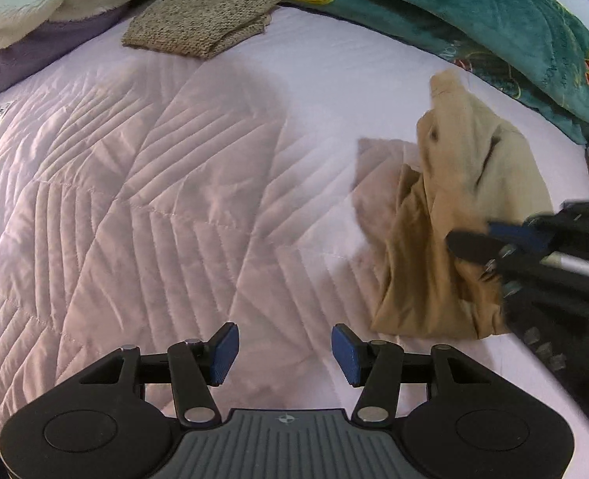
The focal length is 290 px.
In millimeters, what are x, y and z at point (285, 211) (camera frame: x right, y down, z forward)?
(-8, -24, 254)

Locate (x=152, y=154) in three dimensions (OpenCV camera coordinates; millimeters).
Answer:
(-138, -85, 258)

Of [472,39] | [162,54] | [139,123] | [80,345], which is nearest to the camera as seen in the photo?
[80,345]

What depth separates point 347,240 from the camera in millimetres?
252

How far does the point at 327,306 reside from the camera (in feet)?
0.743

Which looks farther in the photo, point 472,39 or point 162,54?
point 472,39

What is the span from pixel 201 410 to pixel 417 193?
0.227m

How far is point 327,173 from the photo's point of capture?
0.910ft

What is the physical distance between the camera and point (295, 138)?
0.289 meters

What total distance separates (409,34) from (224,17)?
13.03 inches

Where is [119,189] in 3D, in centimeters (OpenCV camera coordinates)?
(-16.3, -4.8, 23.9)

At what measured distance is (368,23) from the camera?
417 millimetres

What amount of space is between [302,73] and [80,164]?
28.7cm

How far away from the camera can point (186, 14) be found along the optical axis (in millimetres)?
306

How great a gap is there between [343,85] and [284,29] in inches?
6.47

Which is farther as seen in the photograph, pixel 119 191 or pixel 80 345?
pixel 119 191

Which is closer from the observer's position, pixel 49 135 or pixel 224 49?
pixel 49 135

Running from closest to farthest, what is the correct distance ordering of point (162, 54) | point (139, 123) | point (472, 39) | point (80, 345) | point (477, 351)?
point (80, 345)
point (477, 351)
point (139, 123)
point (162, 54)
point (472, 39)

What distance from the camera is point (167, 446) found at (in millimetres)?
45

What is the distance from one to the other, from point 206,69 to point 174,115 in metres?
0.093

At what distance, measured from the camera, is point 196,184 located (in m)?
0.252

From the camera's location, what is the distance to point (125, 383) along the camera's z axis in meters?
0.064

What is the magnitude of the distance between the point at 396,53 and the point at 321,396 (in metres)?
0.510
